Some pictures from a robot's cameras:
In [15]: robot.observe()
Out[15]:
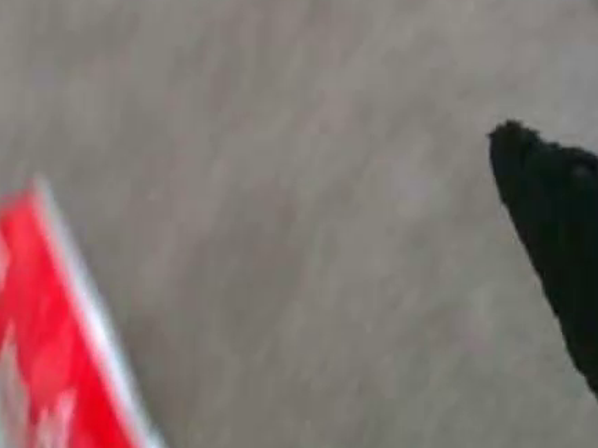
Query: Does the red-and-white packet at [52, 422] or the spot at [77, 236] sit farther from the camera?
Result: The spot at [77, 236] is the more distant one.
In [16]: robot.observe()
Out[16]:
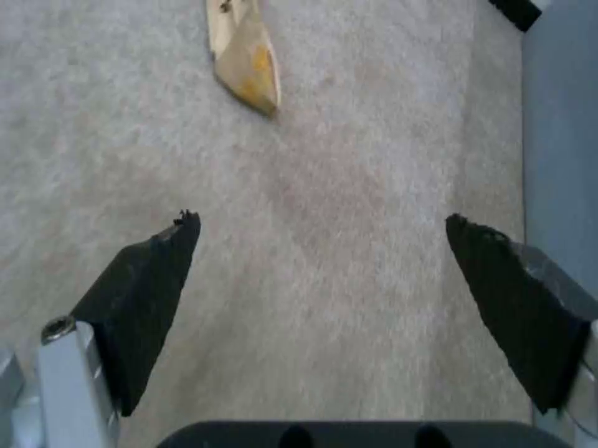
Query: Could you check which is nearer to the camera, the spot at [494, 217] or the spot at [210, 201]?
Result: Pretty sure it's the spot at [210, 201].
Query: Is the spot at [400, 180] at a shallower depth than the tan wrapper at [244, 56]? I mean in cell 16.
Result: nope
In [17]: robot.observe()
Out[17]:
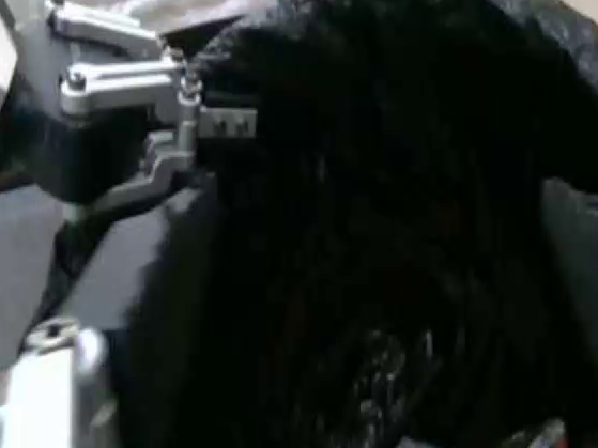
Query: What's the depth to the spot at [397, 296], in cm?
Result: The depth is 31.6 centimeters.
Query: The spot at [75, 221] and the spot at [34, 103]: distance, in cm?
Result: Looks like 3.7 centimeters.
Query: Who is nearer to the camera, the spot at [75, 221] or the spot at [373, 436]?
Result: Should be the spot at [75, 221].
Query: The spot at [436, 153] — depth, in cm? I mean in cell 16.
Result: Roughly 41.4 centimeters from the viewpoint.
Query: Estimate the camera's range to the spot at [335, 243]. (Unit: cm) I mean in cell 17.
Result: That's 29.6 centimeters.
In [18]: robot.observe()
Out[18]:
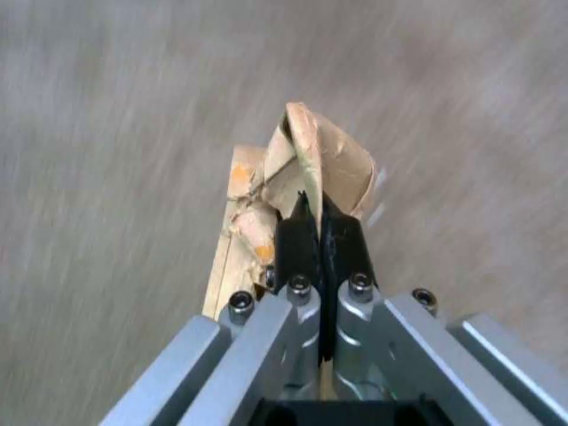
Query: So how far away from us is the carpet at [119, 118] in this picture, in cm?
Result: Approximately 30.0 centimeters.
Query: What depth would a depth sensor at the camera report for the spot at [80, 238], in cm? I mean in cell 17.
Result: It's about 20.6 centimeters away.
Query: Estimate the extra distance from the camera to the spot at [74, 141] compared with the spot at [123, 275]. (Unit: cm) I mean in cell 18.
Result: 4.5 centimeters farther.
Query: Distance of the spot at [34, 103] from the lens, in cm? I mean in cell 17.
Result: Depth: 18.5 centimeters.
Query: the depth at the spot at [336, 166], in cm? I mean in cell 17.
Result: Roughly 27.6 centimeters from the viewpoint.
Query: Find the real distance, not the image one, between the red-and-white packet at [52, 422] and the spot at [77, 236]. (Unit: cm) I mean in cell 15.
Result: About 8.4 centimeters.
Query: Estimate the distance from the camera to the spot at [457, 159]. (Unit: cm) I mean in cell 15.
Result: Its depth is about 39.6 centimeters.
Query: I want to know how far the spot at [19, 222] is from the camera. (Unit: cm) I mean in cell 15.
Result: 32.6 centimeters or so.
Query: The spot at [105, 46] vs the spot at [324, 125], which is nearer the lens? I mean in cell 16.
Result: The spot at [105, 46], I think.
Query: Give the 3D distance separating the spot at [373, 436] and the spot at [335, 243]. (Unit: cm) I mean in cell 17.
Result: approx 10.7 centimeters
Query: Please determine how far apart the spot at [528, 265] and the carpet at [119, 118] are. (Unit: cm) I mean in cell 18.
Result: My estimate is 42.6 centimeters.
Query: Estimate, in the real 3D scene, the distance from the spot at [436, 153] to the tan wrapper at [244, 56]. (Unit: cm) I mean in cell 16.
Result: Roughly 27.3 centimeters.
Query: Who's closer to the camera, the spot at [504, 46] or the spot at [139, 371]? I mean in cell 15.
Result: The spot at [139, 371] is closer to the camera.
